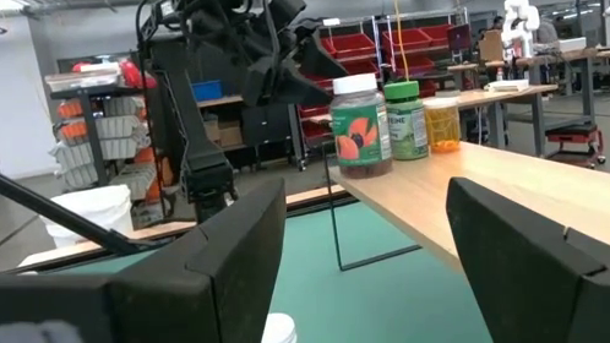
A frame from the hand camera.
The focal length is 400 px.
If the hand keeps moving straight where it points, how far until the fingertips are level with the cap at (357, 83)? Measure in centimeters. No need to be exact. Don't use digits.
Thirty-five centimetres.
